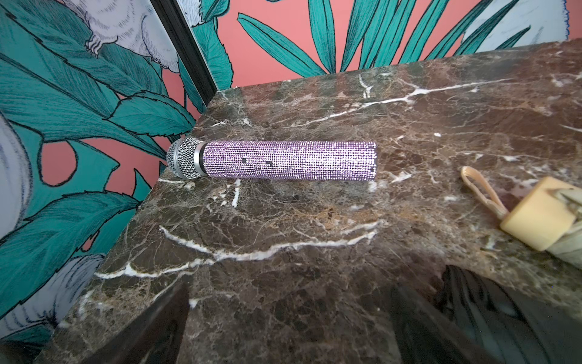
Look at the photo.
### how much do we shift the wrist sideways to center the fingers on the glittery microphone seen at (344, 161)
[cm] Round it. Write numbers in words.
Five centimetres to the right

### if the hand moves 5.7 centimetres straight ahead, does it still fall short of the glittery microphone seen at (344, 161)
True or false?
True

### My camera shows the glittery microphone seen at (344, 161); should I move up or down in this frame to point straight at it?
Up

